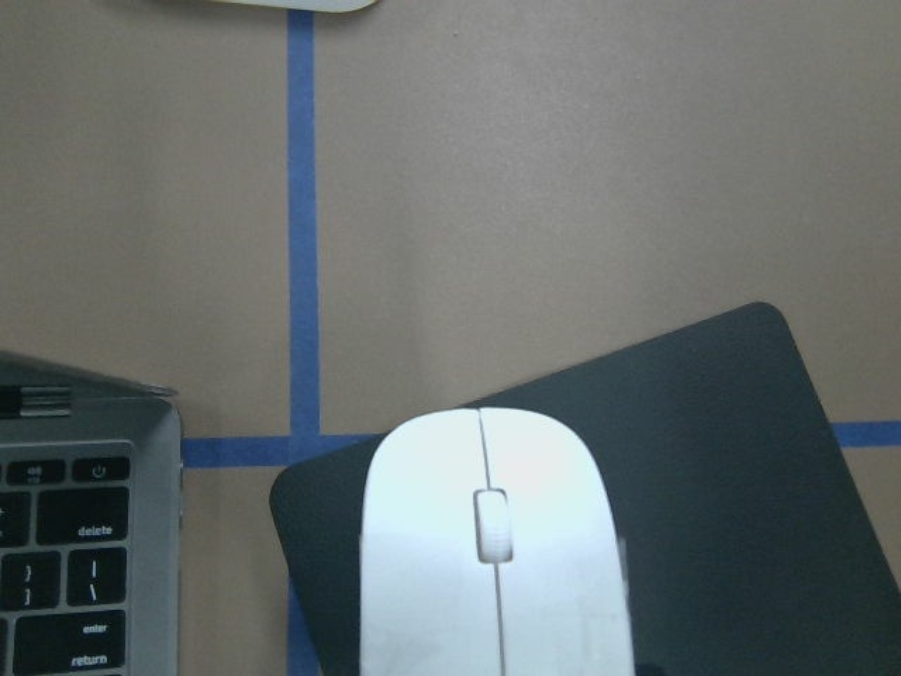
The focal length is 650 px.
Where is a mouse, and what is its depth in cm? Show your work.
Location: (493, 576)
Endpoints: (361, 541), (617, 541)
Apparent size = 617 − 361 = 256 px
Real size ≈ 5.2 cm
Depth = focal length × real size ÷ apparent size = 650 × 5.2 ÷ 256 = 13.2 cm
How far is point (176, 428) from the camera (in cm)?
21.4
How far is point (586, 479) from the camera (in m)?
0.143
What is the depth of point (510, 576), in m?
0.129
